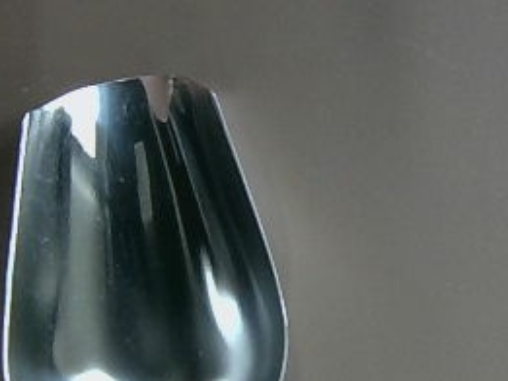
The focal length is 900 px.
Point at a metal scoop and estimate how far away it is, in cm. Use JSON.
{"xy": [143, 325], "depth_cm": 31.7}
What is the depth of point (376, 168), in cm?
34.3
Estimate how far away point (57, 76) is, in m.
0.34
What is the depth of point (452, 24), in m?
0.34
